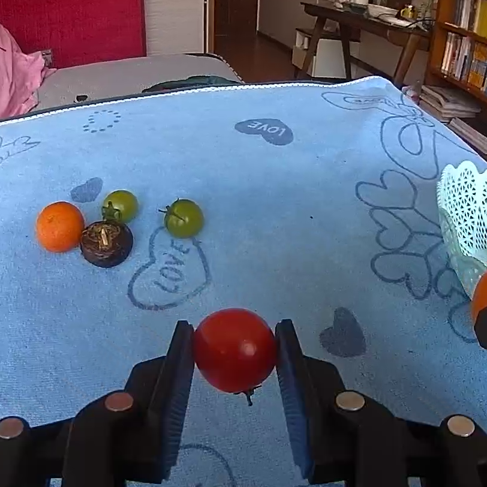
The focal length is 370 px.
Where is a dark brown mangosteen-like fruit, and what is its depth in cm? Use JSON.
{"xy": [107, 244], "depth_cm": 25.0}
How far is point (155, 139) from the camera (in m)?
0.405
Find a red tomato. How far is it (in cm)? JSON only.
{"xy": [236, 349], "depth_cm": 11.2}
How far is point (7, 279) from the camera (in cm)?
24.0
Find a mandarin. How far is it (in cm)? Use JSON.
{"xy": [60, 227], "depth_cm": 25.1}
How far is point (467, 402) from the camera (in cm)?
18.4
